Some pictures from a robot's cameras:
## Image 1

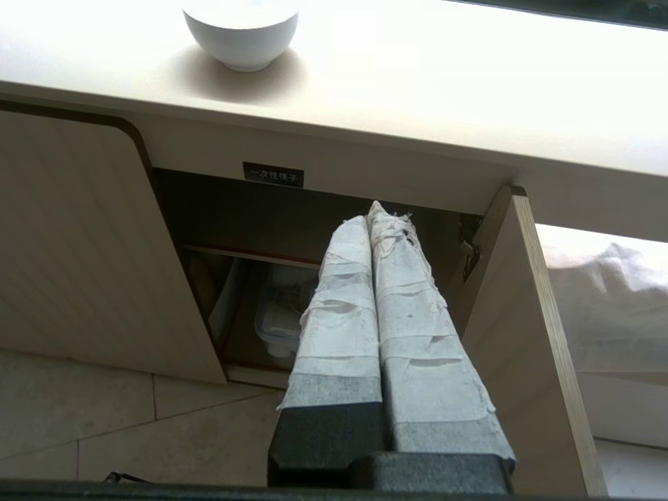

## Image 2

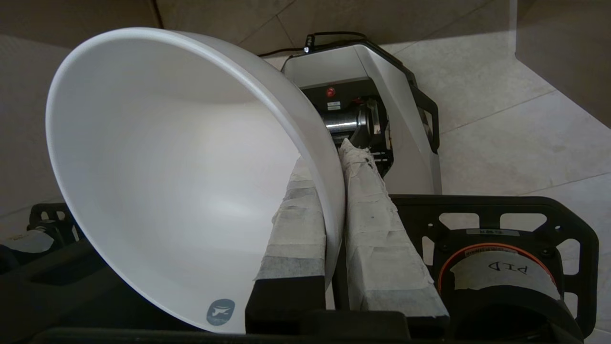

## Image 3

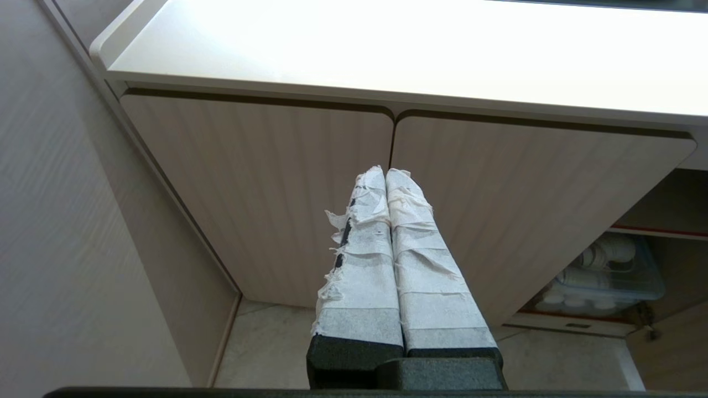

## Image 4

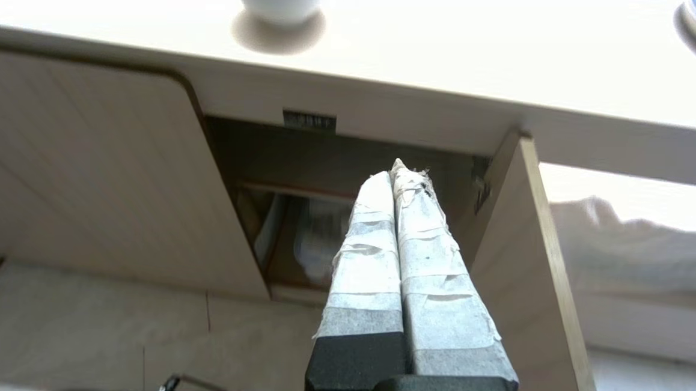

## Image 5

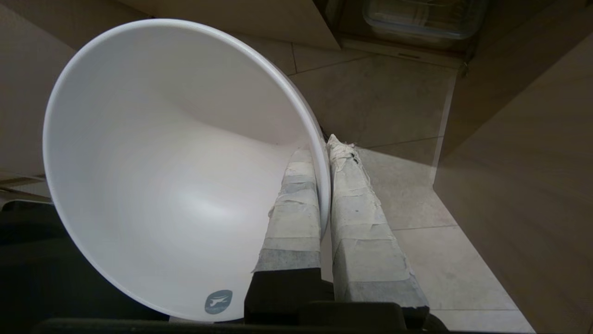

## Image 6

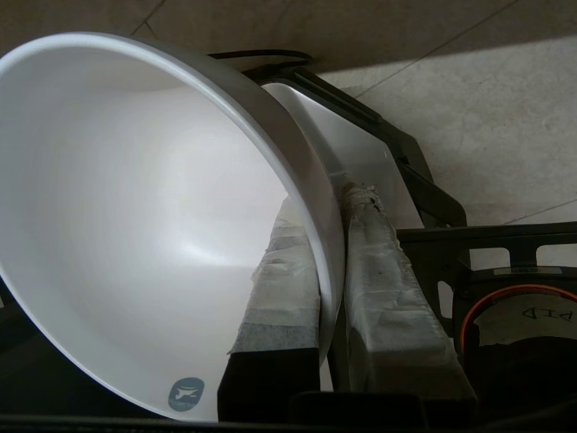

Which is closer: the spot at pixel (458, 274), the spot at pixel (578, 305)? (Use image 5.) The spot at pixel (578, 305)
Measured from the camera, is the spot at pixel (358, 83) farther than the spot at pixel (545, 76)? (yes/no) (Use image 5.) Yes
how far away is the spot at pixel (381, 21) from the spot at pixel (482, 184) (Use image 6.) 0.333 metres
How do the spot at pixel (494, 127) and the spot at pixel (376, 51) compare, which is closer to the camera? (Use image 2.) The spot at pixel (376, 51)
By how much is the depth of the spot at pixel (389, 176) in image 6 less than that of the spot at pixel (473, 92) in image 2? 0.544 metres
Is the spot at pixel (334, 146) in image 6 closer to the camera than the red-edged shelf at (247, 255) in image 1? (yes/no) Yes
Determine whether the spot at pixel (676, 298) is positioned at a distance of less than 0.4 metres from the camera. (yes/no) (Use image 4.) No
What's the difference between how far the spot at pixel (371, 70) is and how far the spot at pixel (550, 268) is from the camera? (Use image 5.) 0.787 metres
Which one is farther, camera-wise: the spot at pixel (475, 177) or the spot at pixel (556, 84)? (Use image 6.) The spot at pixel (475, 177)
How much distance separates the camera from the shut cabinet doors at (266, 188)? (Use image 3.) 0.688 metres
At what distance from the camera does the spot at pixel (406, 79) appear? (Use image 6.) 0.655 metres
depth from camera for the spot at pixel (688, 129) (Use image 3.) 0.480 metres
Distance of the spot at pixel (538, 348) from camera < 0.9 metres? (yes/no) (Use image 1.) Yes
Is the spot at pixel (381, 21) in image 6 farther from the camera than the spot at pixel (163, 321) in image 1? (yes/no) No
